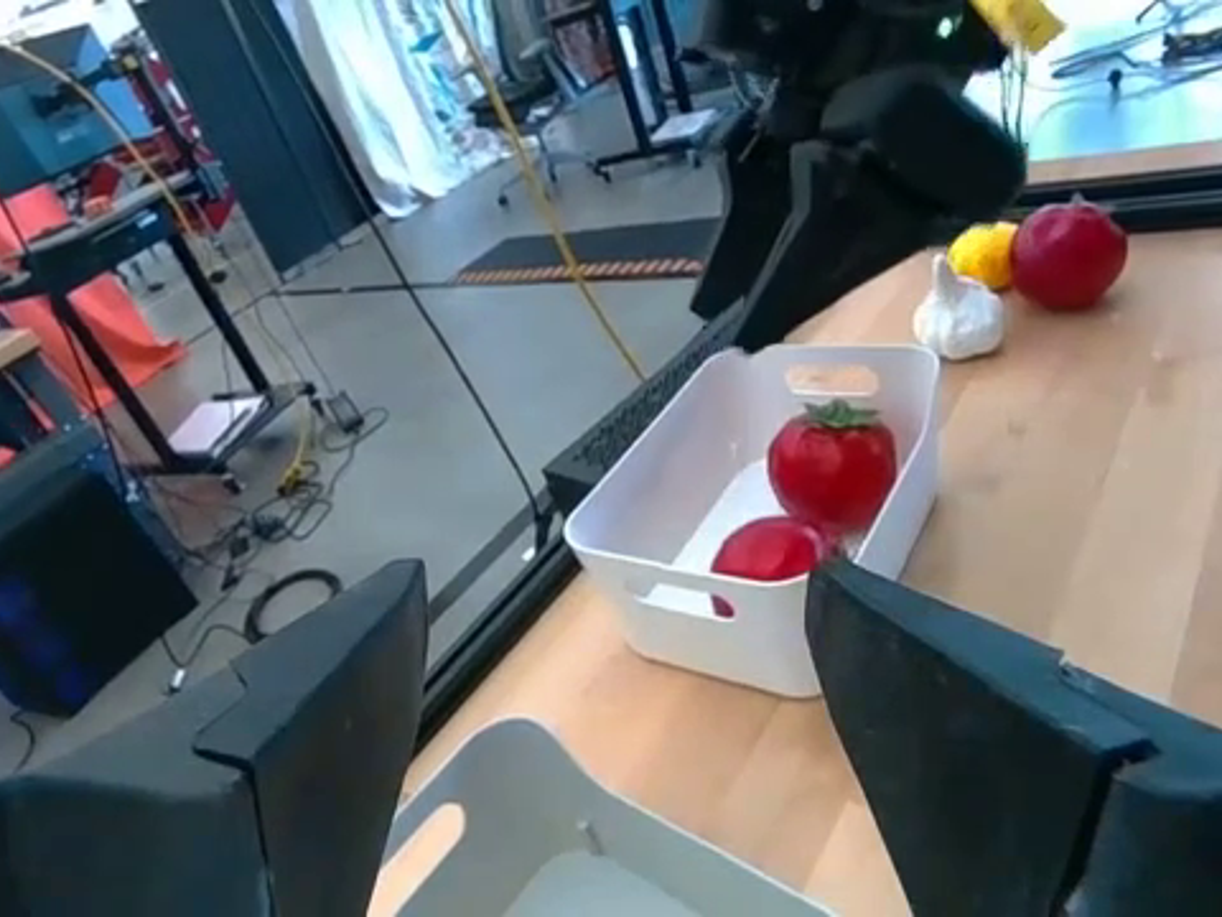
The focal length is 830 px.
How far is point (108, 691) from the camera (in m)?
2.295
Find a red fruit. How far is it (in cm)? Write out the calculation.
Pixel: (1067, 255)
Opposite edges: (1027, 222), (1107, 289)
Apparent size = √((1107 - 1027)² + (289 - 222)²) = 104 px
True size ≈ 6.9 cm
Distance from the camera = focal length × true size / apparent size = 830 × 6.9 / 104 = 55.1 cm
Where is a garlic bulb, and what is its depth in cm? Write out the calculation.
Pixel: (955, 319)
Opposite edges: (926, 295), (995, 347)
Apparent size = √((995 - 926)² + (347 - 295)²) = 86 px
True size ≈ 5.7 cm
Distance from the camera = focal length × true size / apparent size = 830 × 5.7 / 86 = 55.0 cm
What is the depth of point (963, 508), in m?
0.453
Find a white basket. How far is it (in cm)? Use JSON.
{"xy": [683, 487], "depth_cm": 49.8}
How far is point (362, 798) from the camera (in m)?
0.080
